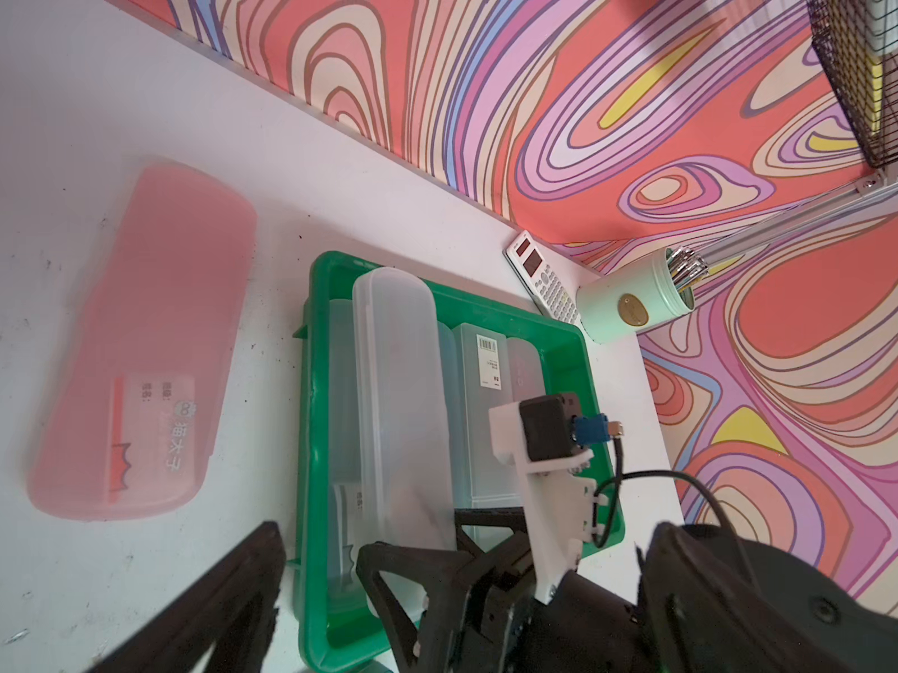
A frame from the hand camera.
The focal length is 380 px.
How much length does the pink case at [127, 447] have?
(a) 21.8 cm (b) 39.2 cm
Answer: (a)
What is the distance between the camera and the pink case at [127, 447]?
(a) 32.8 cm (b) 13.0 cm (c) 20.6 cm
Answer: (c)
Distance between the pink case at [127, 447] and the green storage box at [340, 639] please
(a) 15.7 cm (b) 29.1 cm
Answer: (a)
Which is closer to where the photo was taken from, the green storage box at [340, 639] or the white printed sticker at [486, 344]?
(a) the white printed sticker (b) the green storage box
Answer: (b)
